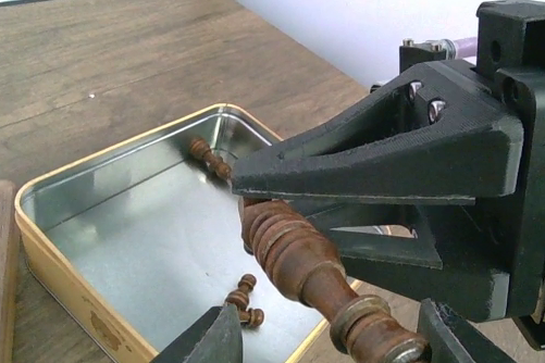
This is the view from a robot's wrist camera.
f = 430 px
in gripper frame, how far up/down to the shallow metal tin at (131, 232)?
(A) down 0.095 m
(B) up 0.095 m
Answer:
(A)
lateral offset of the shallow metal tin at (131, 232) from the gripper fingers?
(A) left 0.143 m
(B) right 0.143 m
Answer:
(A)
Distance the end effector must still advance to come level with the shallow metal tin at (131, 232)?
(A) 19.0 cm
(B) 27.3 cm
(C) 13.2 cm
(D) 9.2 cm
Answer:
(A)
